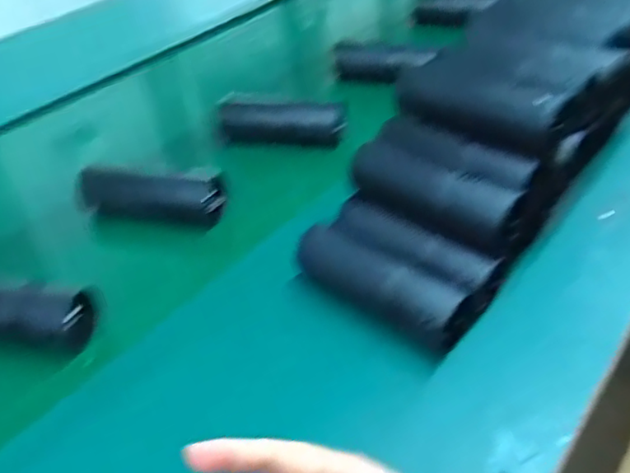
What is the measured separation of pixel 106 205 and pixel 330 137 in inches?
11.14

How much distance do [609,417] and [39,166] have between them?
1.768 m

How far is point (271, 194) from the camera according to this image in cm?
72.4

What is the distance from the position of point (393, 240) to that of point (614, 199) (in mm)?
291

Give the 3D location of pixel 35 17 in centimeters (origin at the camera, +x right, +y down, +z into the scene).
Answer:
(-85.3, -66.8, 184.6)

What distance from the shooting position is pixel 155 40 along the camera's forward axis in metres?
1.307

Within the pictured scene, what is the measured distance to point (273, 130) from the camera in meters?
0.788

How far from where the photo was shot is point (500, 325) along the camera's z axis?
1.864 ft

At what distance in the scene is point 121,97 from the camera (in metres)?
2.121

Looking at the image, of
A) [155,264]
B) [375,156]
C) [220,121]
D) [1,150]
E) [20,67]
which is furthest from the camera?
[1,150]

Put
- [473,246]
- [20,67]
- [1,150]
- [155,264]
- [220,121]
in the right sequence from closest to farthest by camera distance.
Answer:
[473,246]
[155,264]
[220,121]
[20,67]
[1,150]

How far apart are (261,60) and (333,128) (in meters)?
1.152

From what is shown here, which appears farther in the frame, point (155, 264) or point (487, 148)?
point (155, 264)

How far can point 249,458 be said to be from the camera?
0.296 m

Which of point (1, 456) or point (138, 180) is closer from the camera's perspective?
point (1, 456)

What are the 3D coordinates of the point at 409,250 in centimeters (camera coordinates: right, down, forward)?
(8.6, 1.3, 54.7)

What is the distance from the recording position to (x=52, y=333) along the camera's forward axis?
533mm

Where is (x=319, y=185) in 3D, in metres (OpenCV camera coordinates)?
(0.006, -0.058, 0.694)

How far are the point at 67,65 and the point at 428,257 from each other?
3.615 feet

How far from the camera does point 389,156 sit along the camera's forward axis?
581mm

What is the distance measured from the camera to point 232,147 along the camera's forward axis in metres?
0.811

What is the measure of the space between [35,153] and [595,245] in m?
1.779

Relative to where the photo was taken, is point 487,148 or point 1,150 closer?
point 487,148
